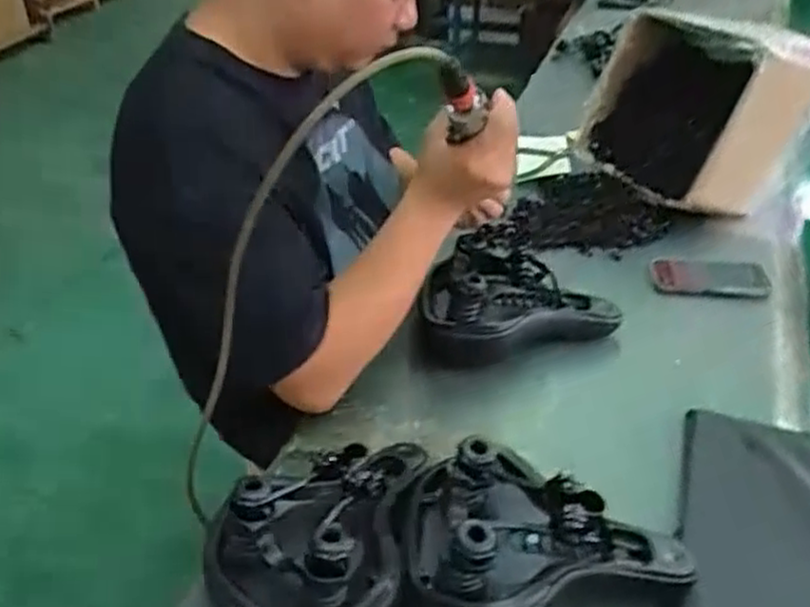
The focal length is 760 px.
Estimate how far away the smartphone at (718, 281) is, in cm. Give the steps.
Edge pixels: (649, 275), (770, 281)
True span across the view ≈ 17.1 cm
Apparent span = √((770 - 649)² + (281 - 275)²) = 121 px
Depth = focal length × true span / apparent span = 760 × 17.1 / 121 = 107.4 cm
